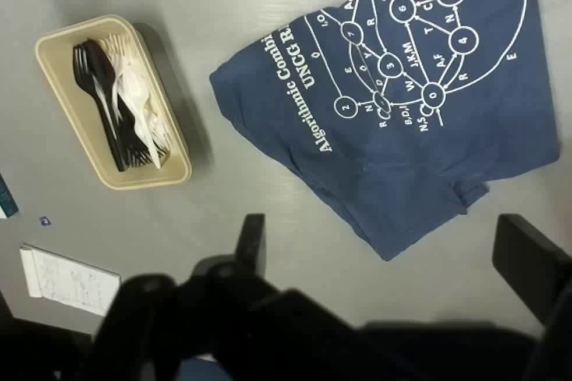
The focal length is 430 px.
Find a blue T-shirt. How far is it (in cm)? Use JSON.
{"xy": [388, 95], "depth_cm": 46.5}
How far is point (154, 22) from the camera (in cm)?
52.0
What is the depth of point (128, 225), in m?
0.711
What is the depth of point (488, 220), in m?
0.538
